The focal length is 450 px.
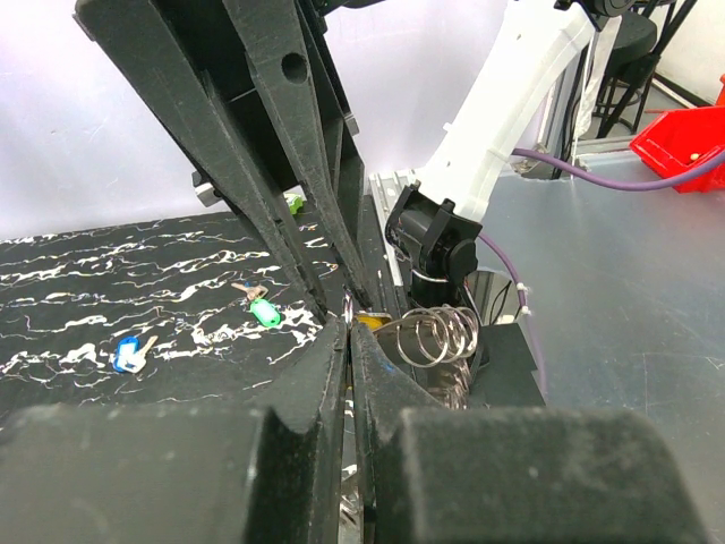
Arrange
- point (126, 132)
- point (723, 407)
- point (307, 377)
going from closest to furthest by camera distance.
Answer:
1. point (307, 377)
2. point (723, 407)
3. point (126, 132)

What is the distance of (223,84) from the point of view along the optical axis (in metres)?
0.157

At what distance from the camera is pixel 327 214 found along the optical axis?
14.8 centimetres

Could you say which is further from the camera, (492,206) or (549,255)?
(492,206)

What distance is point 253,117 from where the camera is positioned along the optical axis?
0.168 m

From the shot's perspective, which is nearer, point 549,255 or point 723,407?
point 723,407

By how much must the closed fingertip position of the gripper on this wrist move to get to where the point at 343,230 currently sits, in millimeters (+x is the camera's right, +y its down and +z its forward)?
(-2, -33, 0)

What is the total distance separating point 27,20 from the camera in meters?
0.534

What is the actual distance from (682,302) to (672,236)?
0.415 feet

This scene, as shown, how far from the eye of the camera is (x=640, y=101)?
225.0 cm

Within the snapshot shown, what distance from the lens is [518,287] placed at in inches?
21.24

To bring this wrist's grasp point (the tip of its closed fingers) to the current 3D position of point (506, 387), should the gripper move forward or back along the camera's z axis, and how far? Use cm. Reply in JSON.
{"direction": "forward", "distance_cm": 29.9}

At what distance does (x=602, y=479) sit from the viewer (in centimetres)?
3.0

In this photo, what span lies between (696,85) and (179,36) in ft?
9.828

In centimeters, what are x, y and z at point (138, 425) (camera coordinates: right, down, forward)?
(-1.6, 1.1, 3.3)

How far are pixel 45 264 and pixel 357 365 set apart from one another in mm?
711

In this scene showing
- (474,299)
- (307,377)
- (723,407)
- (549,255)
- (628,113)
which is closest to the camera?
(307,377)

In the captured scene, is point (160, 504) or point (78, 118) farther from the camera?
point (78, 118)

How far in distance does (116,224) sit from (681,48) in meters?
2.924

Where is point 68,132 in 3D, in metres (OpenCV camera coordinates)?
(-0.409, -0.205, 0.628)

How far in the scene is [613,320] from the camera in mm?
499

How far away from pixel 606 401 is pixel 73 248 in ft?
2.417

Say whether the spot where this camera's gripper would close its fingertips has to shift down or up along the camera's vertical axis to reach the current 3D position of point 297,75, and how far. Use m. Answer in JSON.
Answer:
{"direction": "up", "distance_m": 0.083}

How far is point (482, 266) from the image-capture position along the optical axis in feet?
1.901

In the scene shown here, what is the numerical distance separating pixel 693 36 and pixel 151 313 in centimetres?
290.9

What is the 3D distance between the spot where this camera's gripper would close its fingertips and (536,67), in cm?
33.7

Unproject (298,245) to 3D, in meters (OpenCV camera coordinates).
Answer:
(-0.021, -0.011, 0.165)
